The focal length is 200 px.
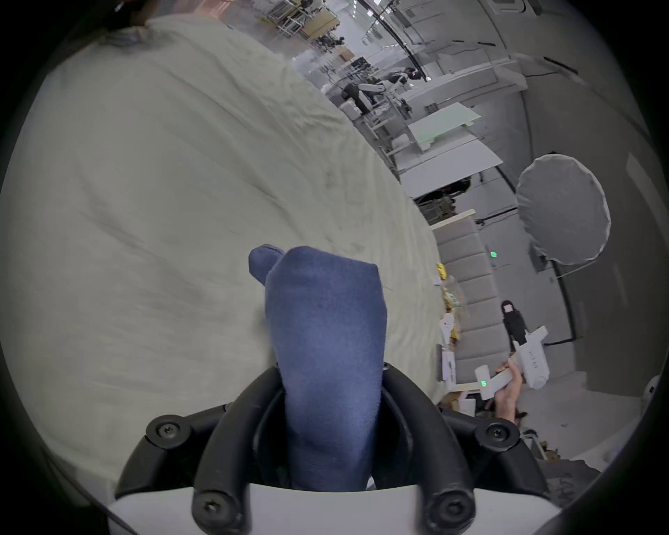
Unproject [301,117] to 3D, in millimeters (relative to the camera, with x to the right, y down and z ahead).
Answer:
(-89, -412, 436)

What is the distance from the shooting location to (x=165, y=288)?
14.5 cm

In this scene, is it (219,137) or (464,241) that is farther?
(464,241)

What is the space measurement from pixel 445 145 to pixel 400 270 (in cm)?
372.4

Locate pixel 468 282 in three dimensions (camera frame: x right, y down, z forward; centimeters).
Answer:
(84.8, 8.9, 108.0)

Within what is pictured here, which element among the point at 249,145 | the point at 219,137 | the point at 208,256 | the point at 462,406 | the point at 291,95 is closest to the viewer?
the point at 208,256

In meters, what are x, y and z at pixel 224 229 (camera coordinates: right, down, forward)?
(-0.132, -0.047, 0.212)

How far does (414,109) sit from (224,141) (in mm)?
5904

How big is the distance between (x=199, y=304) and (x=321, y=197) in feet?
0.999

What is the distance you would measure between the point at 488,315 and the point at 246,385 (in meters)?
1.250

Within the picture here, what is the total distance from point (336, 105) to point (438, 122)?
2163 millimetres

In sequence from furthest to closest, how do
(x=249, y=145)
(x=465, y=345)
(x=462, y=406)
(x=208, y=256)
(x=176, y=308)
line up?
1. (x=462, y=406)
2. (x=465, y=345)
3. (x=249, y=145)
4. (x=208, y=256)
5. (x=176, y=308)

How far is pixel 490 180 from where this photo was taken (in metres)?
6.299

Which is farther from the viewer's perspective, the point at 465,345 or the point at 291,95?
the point at 465,345

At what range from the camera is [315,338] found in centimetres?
7.4

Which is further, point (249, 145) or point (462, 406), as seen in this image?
point (462, 406)

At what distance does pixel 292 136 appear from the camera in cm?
37.3

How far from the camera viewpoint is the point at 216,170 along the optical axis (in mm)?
217

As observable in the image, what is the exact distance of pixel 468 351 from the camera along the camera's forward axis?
0.919 metres

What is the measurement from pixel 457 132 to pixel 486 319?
12.489 feet

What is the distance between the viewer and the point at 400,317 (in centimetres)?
52.3

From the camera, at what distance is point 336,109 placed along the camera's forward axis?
70.0cm

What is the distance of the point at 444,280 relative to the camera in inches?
43.72
